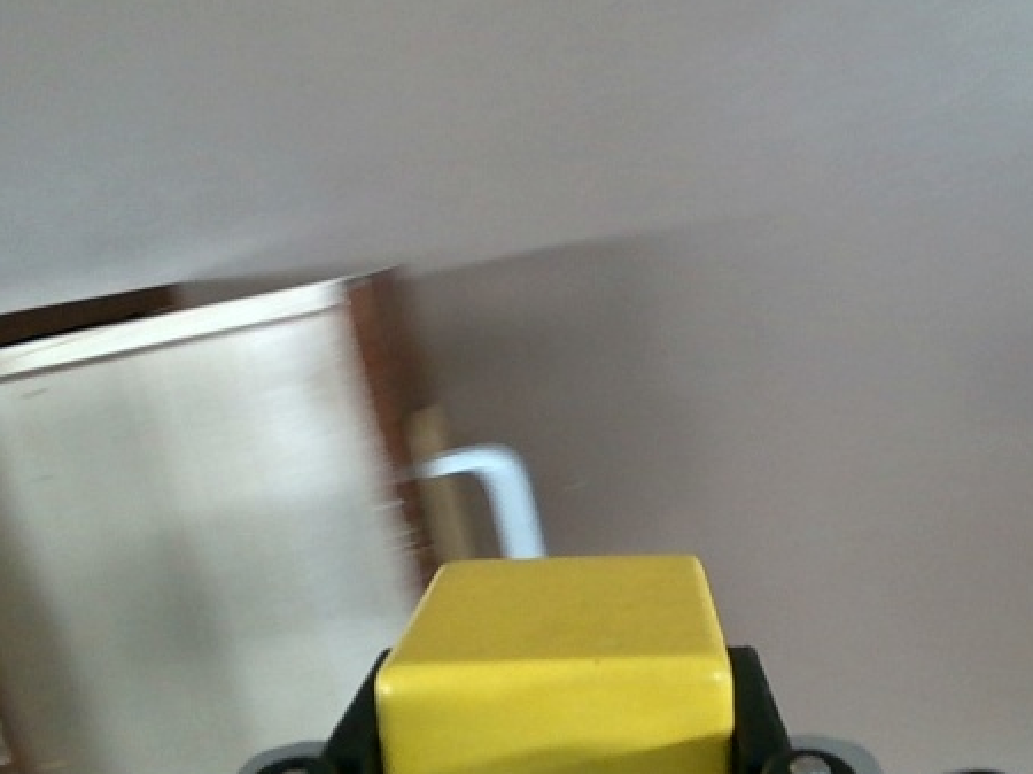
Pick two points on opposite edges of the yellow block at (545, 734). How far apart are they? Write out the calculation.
Physical span: about 4.9 cm
Edges: (382, 734), (728, 734)
Span in the image = 728 - 382 = 346 px
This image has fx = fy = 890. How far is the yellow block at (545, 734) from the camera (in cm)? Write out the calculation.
Depth = focal length * physical span / span in the image = 890 * 4.9 / 346 = 12.6 cm
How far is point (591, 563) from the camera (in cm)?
16.6
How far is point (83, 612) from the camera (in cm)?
39.7
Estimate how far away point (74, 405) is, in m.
0.382
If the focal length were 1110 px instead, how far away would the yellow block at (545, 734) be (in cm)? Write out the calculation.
Depth = focal length * physical span / span in the image = 1110 * 4.9 / 346 = 15.7 cm
